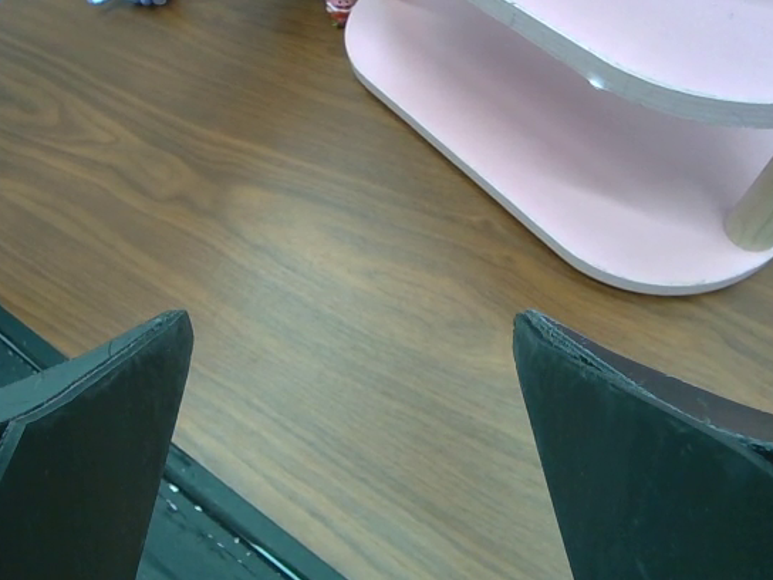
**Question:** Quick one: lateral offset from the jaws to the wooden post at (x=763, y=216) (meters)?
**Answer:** 0.234 to the right

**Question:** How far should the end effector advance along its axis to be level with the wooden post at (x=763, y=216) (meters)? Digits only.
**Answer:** 0.135

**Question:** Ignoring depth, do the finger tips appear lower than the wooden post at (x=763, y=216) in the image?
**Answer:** yes

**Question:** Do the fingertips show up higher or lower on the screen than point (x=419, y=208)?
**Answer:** lower

